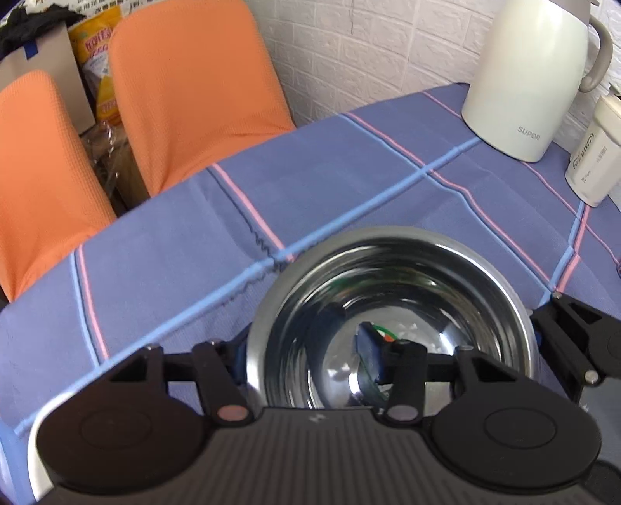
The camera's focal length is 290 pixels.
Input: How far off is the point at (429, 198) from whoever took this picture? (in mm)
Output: 229 mm
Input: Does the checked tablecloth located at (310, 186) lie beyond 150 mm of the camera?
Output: yes
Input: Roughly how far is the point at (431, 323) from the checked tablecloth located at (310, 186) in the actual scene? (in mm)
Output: 140 mm
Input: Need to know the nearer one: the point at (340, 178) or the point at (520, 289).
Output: the point at (520, 289)
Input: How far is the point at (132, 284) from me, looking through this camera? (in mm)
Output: 173 mm
